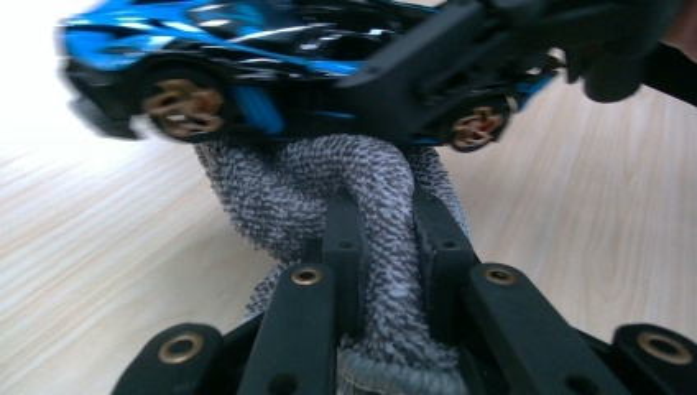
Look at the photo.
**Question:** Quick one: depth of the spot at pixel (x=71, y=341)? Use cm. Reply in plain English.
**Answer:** Looks like 14.1 centimeters.

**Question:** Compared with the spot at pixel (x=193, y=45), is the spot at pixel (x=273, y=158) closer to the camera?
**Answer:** no

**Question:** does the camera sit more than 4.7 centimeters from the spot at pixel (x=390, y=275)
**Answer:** yes

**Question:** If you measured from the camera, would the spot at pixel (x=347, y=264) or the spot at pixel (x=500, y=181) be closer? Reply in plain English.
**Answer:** It's the spot at pixel (x=347, y=264).

